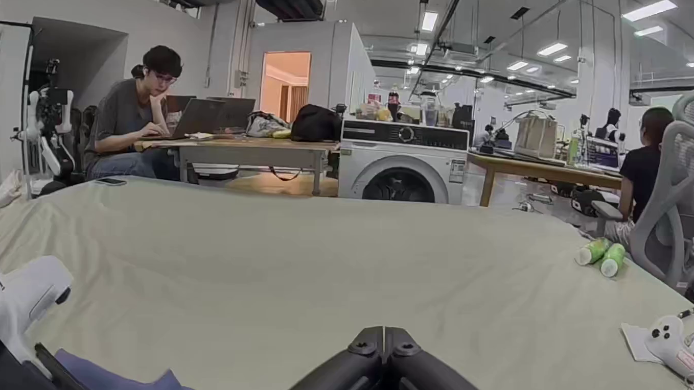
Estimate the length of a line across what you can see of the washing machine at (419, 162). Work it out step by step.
True size ~ 57.8 cm
Edges: (340, 158), (465, 165)
Size in the image = sqrt((465 - 340)**2 + (165 - 158)**2) = 125 px
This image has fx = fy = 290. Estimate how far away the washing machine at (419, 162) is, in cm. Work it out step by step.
Depth = focal length * true size / size in the image = 290 * 57.8 / 125 = 134.1 cm
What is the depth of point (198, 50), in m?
4.750
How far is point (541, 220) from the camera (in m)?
0.935
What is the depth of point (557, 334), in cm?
33.9
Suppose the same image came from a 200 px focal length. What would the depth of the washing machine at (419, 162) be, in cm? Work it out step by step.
Depth = focal length * true size / size in the image = 200 * 57.8 / 125 = 92.5 cm
